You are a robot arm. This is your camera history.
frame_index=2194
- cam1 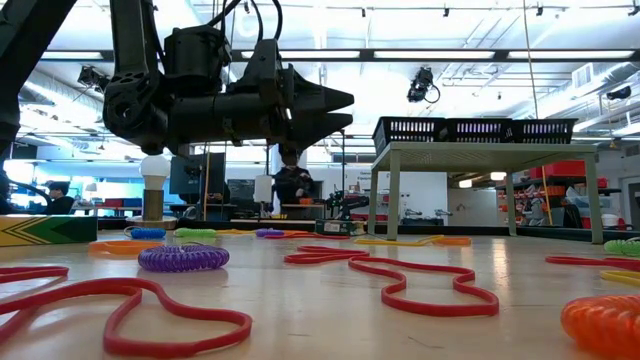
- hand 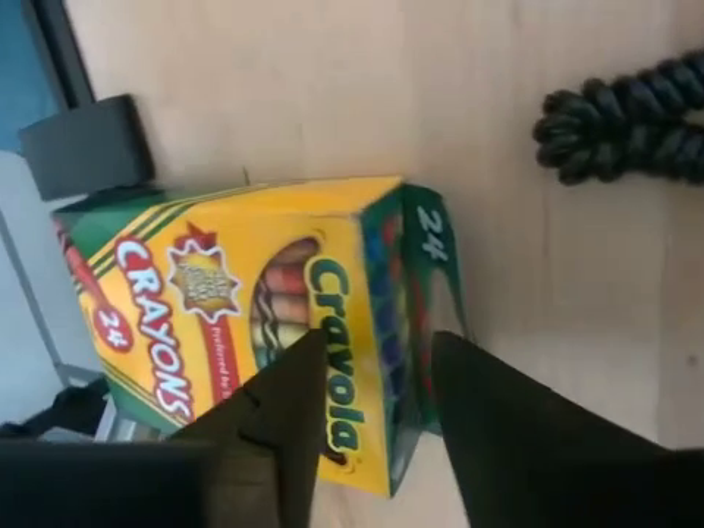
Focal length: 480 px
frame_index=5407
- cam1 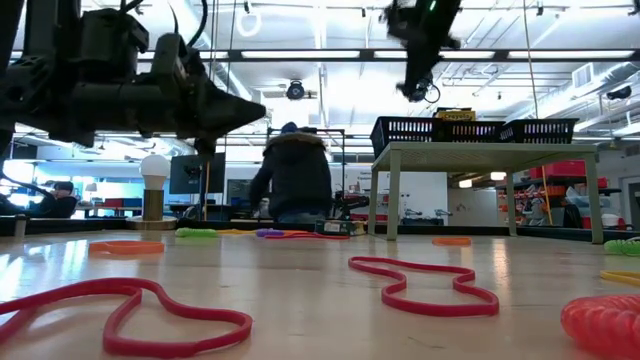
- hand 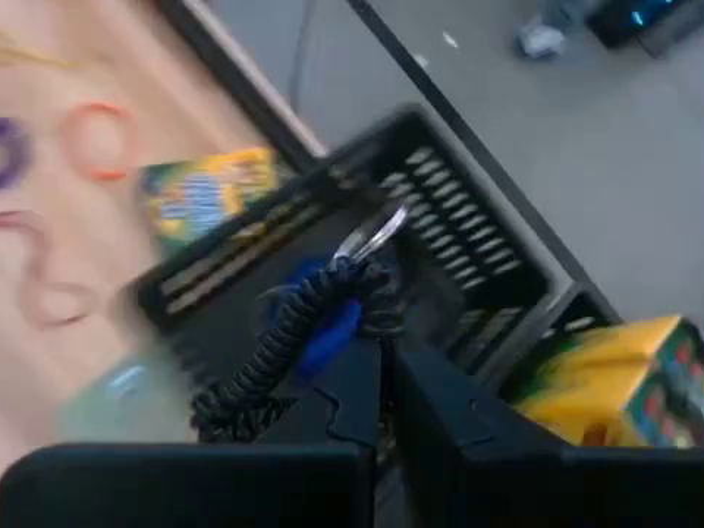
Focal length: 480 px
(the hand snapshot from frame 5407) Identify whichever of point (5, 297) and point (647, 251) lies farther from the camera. point (647, 251)
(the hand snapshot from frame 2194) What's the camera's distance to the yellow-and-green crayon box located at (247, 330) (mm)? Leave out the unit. 109
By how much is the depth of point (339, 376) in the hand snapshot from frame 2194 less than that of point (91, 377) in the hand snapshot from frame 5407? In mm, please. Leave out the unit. 217
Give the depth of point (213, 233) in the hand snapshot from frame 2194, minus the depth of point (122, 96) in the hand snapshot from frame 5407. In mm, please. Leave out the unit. -275
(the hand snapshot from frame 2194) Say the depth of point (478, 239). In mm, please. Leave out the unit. 105
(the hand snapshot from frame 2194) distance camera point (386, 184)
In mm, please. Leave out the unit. 105
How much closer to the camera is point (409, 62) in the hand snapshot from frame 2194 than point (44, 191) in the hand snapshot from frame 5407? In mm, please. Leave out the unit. 242
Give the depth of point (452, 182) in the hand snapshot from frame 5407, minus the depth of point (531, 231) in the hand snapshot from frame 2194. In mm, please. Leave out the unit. 126
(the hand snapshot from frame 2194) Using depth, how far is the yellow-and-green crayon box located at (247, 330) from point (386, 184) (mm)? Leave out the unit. 46
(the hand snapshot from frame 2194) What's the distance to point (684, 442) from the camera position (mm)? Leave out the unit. 102
